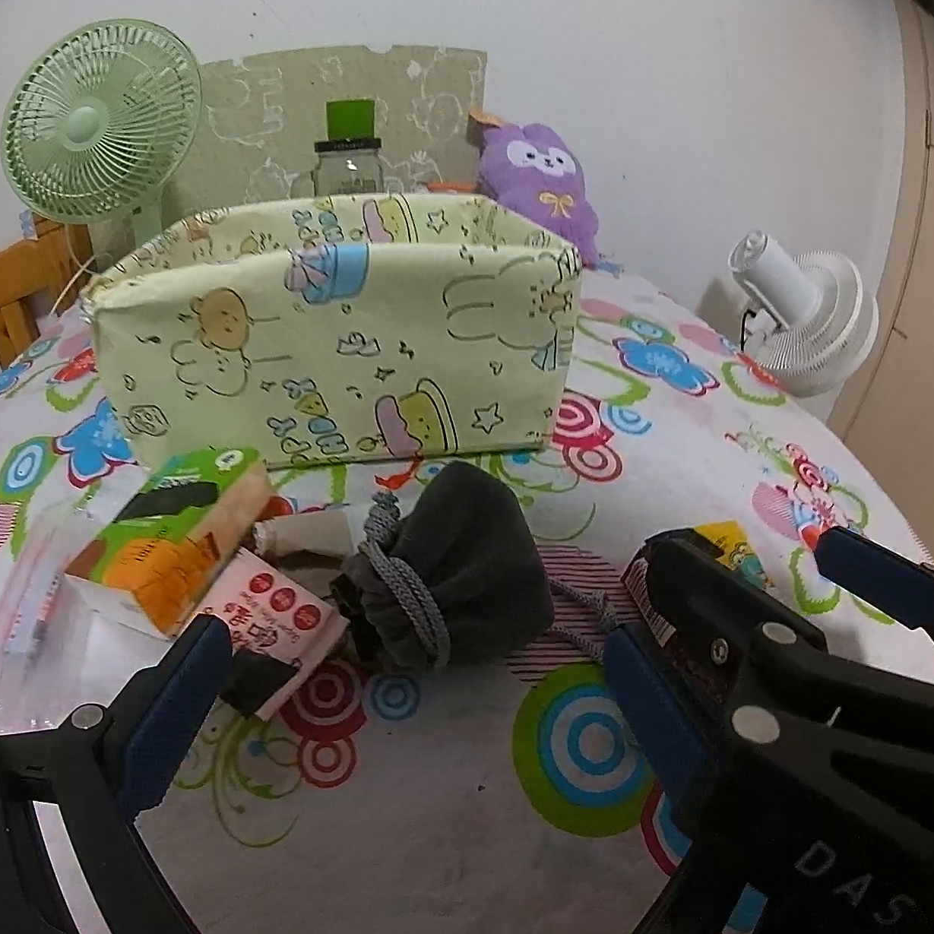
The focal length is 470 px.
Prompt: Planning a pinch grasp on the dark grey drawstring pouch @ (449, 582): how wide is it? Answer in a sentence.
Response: The real-world width of the dark grey drawstring pouch @ (449, 582) is close to 5.8 cm.

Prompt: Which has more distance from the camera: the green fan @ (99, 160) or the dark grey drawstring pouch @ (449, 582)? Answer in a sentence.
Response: Of the dark grey drawstring pouch @ (449, 582) and the green fan @ (99, 160), the one farther from the camera is the green fan.

